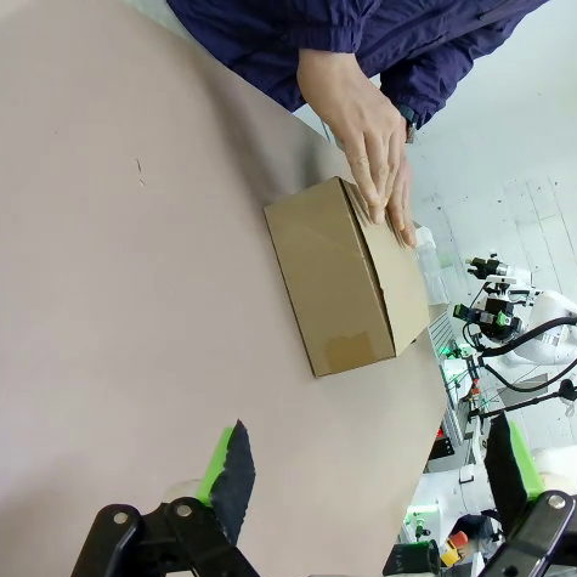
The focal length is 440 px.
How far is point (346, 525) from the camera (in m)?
0.39
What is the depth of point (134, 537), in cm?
8.6
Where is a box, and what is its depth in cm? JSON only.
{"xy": [354, 279], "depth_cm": 39.8}
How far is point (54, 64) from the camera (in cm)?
20.9
